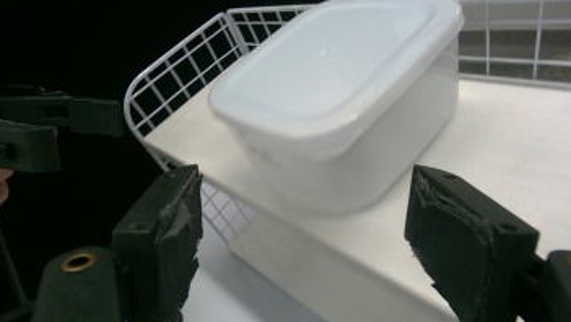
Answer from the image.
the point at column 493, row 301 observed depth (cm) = 6.4
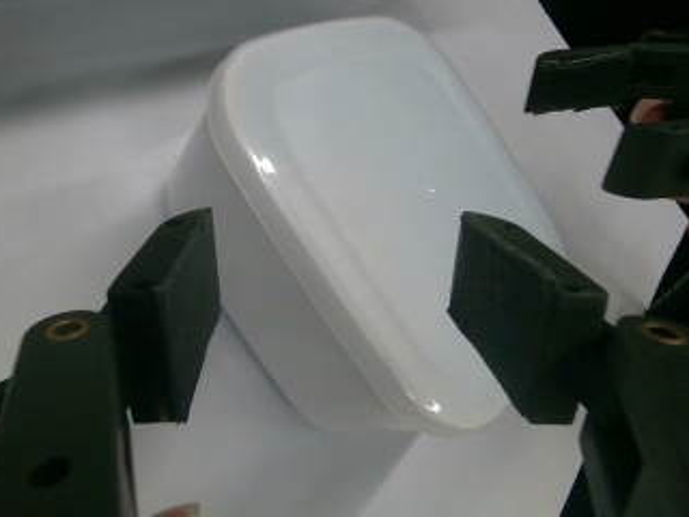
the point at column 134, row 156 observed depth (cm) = 16.0
